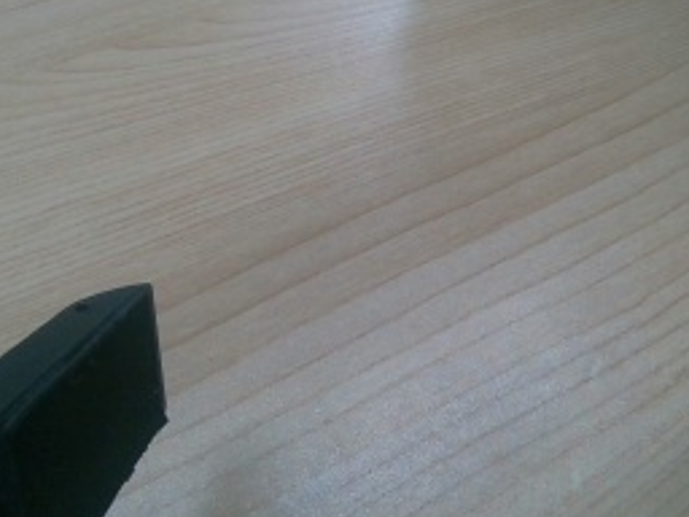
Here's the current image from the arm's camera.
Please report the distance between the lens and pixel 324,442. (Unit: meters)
About 0.124 m
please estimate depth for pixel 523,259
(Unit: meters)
About 0.147 m
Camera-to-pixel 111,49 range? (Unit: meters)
About 0.197 m
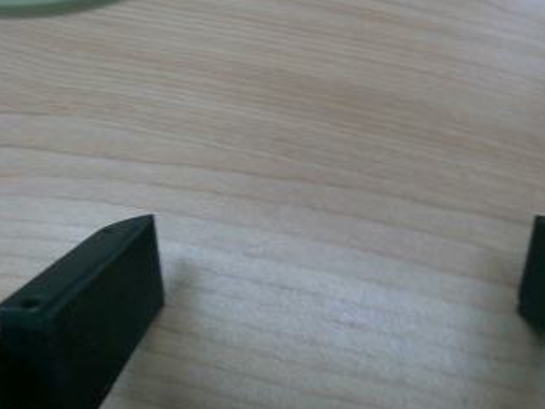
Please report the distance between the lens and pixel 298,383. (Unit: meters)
About 0.089 m
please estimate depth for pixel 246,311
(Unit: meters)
About 0.098 m
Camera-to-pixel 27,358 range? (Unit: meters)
About 0.055 m
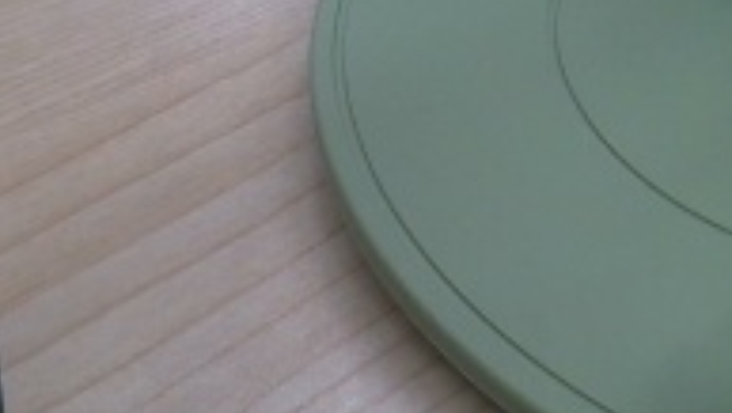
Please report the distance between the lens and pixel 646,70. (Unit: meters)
About 0.131 m
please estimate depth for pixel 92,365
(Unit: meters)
About 0.117 m
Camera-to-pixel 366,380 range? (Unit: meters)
About 0.119 m
